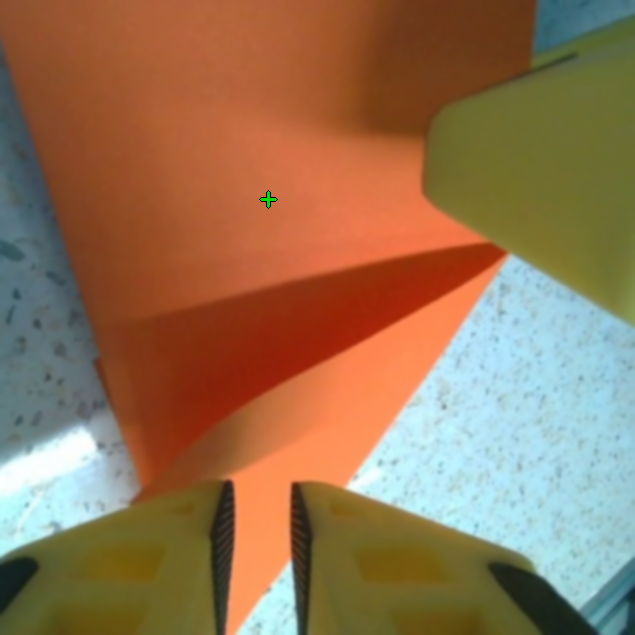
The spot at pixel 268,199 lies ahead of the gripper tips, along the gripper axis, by 0.032 m.
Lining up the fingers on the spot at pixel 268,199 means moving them 0.001 m to the right and 0.048 m up.
